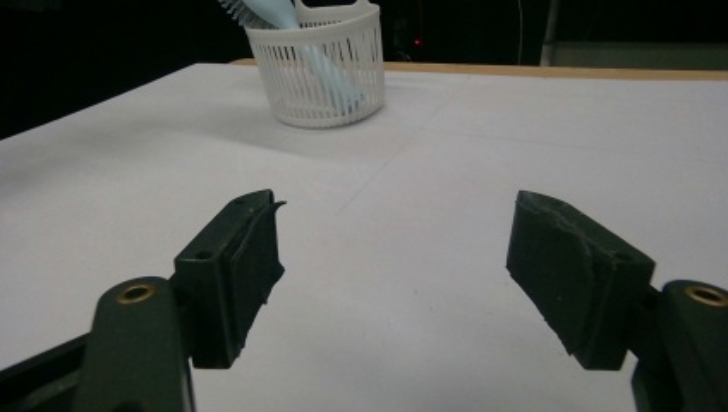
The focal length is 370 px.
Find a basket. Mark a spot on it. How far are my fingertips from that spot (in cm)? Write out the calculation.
Where the fingertips would meet: at (392, 227), depth ≈ 11.2 cm
Basket: at (320, 60), depth ≈ 31.7 cm
Forward = object depth − fingertip depth = 31.7 − 11.2 = 20.5 cm
Right of the fingertips ≈ -4.5 cm
Down from the fingertips ≈ -13.0 cm
Distance = √(forward² + right² + down²) = √(20.5² + (-4.5)² + (-13.0)²) = 24.7 cm
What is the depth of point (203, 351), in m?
0.072
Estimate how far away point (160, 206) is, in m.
0.291
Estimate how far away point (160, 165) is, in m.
0.350
